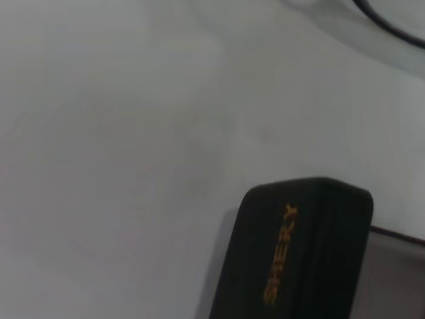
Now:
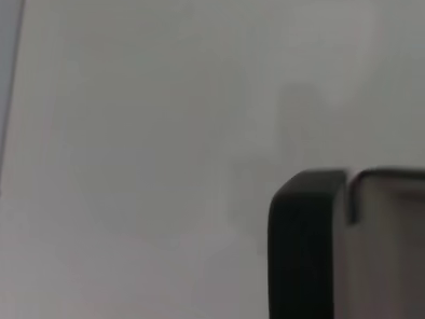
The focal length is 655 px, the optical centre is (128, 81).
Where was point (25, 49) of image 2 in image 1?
out of view
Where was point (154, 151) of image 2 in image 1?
out of view
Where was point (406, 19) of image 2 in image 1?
out of view
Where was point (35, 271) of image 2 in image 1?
out of view
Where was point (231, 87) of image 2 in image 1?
out of view
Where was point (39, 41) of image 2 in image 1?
out of view
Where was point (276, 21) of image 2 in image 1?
out of view
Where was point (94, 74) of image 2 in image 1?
out of view
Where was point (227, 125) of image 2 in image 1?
out of view
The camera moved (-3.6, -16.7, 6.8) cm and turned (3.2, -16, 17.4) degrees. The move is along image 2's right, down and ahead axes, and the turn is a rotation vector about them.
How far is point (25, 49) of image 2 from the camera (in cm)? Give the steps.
In image 1: out of view, so can't triangulate
Depth by eye ~ 43.4 cm
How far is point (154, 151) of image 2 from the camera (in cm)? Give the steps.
In image 1: out of view, so can't triangulate
Depth by eye ~ 35.4 cm
